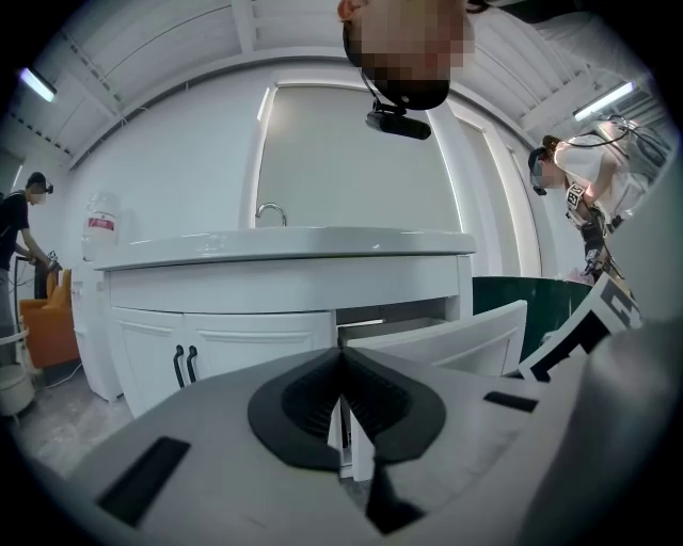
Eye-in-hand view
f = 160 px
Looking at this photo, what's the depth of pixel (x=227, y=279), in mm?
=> 251 millimeters
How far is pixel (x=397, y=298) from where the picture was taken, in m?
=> 0.297 meters
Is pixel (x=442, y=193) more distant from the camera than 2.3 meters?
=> no
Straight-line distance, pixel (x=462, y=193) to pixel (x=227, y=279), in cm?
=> 156.9 centimeters
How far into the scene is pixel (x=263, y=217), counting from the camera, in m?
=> 0.899 meters
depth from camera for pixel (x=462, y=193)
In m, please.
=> 1.049 meters
